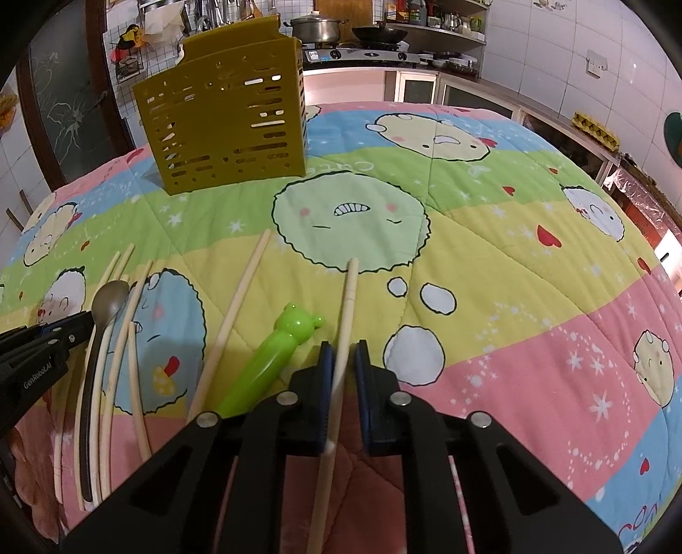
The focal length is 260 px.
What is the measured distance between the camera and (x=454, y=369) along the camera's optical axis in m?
0.116

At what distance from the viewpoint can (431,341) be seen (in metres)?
0.127

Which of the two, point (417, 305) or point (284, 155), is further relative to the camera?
point (284, 155)

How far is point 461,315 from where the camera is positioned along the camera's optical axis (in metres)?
0.135

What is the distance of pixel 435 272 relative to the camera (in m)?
0.154

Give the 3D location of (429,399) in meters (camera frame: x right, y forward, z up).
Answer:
(0.040, 0.108, -0.055)

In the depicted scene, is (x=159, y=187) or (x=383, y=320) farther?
(x=159, y=187)

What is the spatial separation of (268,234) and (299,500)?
0.158m

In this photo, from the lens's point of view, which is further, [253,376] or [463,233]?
[463,233]

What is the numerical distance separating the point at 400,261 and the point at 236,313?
0.101 meters

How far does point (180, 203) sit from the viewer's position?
208 mm

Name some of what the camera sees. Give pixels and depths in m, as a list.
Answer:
- quilted worktop [489,239]: 0.170 m
- yellow holder [230,124]: 0.182 m

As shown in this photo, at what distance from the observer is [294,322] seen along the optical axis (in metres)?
0.125

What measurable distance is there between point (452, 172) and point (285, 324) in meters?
0.210

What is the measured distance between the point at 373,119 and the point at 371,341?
0.308m

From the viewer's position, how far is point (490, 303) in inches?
5.44

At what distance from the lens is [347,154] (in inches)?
9.80

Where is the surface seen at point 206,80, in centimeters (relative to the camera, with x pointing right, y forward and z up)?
(-11.0, 14.5, 16.1)
